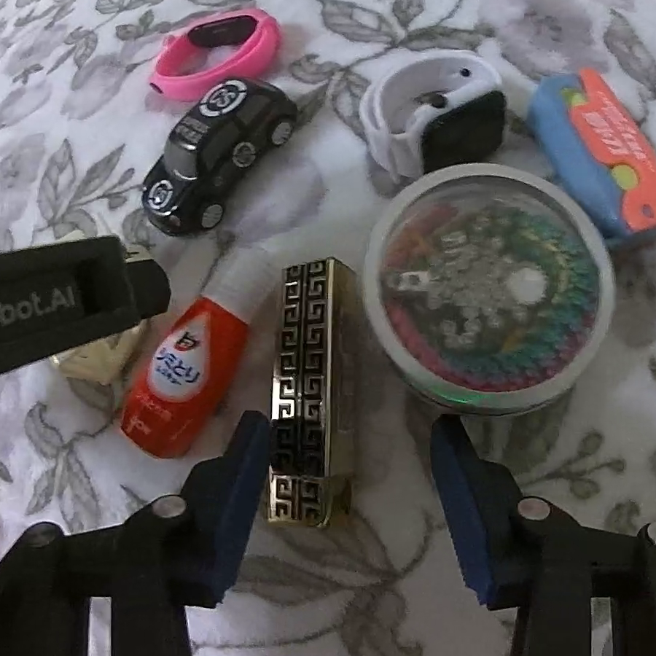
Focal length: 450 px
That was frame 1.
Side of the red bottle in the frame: left.
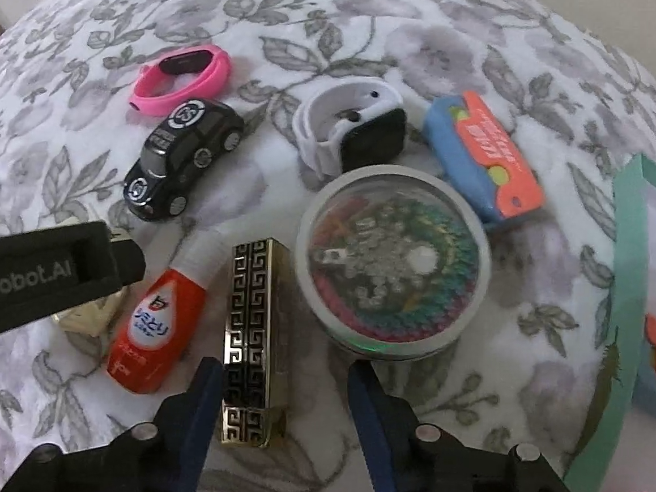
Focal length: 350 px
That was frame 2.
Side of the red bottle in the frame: left.
